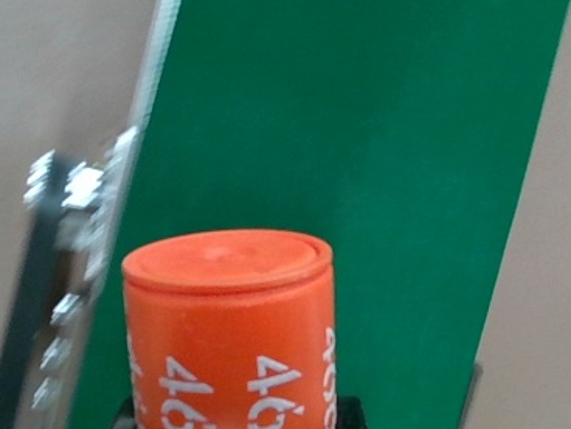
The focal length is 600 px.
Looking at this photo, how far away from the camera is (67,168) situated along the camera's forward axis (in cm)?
21.6

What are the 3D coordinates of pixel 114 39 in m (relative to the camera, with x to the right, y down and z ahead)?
(-0.072, -0.073, 0.249)

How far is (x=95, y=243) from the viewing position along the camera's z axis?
0.20 m

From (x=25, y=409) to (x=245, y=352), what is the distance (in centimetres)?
11.5

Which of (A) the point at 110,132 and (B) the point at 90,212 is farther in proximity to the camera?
(A) the point at 110,132

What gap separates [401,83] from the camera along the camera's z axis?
0.707ft

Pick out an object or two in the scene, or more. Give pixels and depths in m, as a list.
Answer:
- orange cylinder (230, 389): 0.122 m

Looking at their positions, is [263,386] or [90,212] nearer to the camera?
[263,386]

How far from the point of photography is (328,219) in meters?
0.21

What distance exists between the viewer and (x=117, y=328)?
0.20 metres

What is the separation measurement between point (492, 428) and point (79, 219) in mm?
260

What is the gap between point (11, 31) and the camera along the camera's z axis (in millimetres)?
236

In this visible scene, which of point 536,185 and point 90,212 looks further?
point 536,185

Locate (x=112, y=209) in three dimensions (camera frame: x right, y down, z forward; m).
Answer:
(-0.055, -0.002, 0.191)

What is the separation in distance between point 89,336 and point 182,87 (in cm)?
8.5

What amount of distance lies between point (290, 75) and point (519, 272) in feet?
0.66

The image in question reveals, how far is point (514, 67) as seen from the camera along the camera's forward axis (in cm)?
22.9

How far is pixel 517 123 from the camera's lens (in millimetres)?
233
